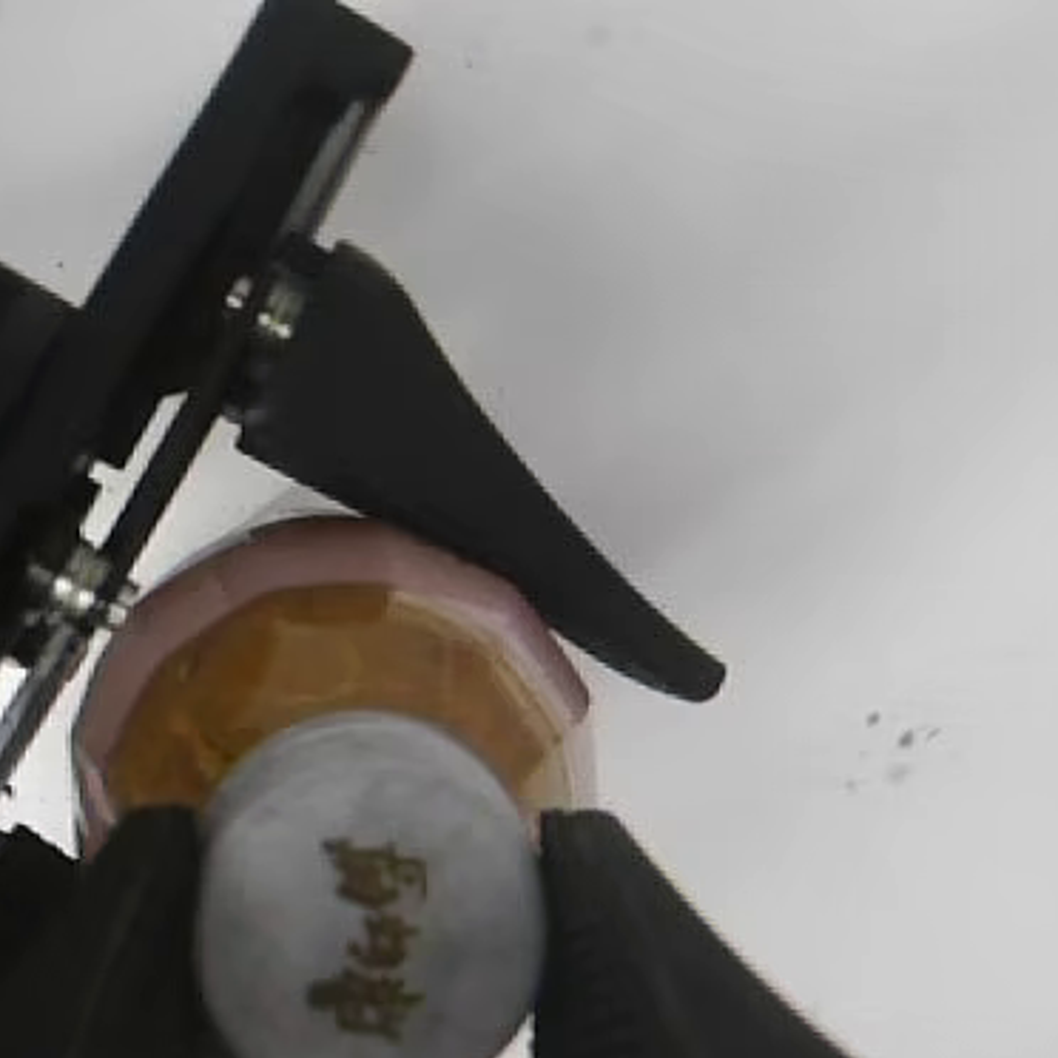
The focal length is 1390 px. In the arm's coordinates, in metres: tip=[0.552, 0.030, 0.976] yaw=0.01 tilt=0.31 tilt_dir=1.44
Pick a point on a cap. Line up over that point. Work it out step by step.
Cap: at (371, 957)
Spot straight below the gripper: (374, 923)
Gap right in the image ≈ -0.001 m
Gap up in the image ≈ 0.003 m
Image right, in the arm's axes = (cos(yaw), sin(yaw)) = (cos(0.01), sin(0.01)) = (1.000, 0.010)
Image up, in the arm's axes = (-sin(yaw), cos(yaw)) = (-0.010, 1.000)
Move = gap right × image right + gap up × image up = -0.001 × (1.000, 0.010) + 0.003 × (-0.010, 1.000) = (-0.001, 0.003) m
Goal = tip + move = (0.552, 0.030) + (-0.001, 0.003) = (0.551, 0.033) m
Distance to move = √((-0.001)² + 0.003²) = 0.003 m
Lined up before moving (within 0.02 m)? 0.003 < 0.02, so yes
